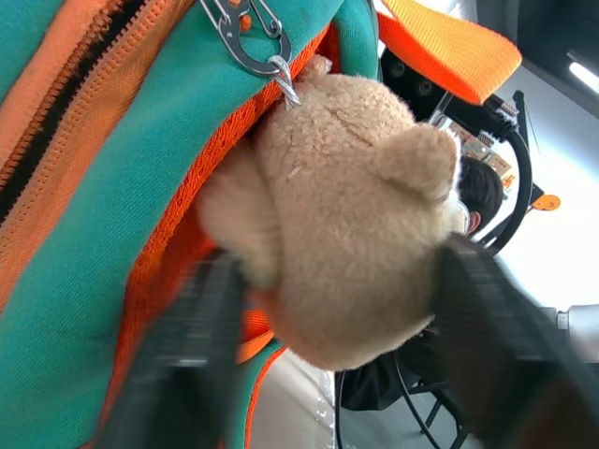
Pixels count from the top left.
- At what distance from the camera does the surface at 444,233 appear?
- 9.0cm
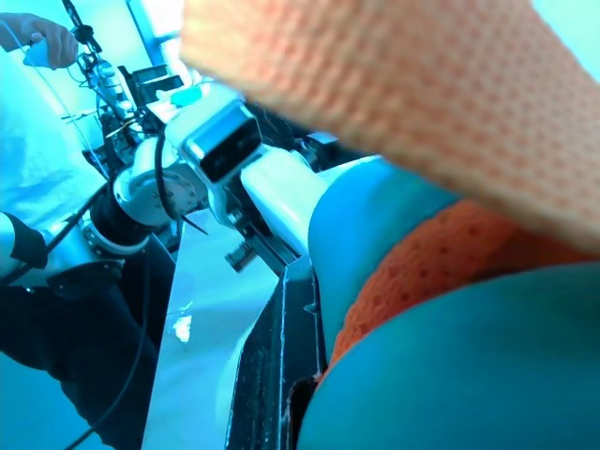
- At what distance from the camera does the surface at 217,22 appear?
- 5.7cm
